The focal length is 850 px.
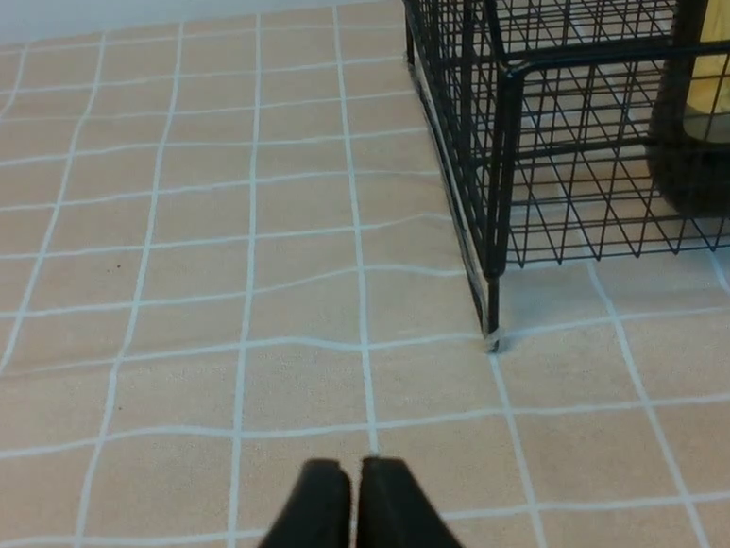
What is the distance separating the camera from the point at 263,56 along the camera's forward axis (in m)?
0.53

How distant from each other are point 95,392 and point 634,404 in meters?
0.20

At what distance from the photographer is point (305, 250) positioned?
38.2cm

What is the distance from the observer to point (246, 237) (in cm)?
39.2

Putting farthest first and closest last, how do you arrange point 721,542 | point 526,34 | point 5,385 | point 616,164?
1. point 526,34
2. point 616,164
3. point 5,385
4. point 721,542

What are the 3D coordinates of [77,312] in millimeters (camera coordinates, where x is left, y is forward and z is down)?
(122, 359, 16)

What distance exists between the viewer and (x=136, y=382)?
323 mm

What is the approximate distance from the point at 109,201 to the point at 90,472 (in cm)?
16.9

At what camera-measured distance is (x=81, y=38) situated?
0.56 m

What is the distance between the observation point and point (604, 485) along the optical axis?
0.28 meters

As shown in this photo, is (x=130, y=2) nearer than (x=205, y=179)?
No

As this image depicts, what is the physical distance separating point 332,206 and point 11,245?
15.2 centimetres

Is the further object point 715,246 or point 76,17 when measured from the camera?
point 76,17

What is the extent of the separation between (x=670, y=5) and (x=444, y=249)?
27.8 centimetres

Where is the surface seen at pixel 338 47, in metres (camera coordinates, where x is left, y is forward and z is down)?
(0.017, 0.535, -0.140)

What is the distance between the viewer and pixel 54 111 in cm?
49.2

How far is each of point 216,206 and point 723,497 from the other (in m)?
0.25

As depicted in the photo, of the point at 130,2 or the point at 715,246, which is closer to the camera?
the point at 715,246

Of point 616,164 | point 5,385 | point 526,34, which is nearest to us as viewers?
point 5,385

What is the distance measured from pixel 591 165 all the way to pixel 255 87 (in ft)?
0.66

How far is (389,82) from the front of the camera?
498mm

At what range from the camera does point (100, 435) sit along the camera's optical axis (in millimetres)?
303

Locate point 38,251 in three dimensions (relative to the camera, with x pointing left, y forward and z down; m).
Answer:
(0.152, 0.394, -0.010)
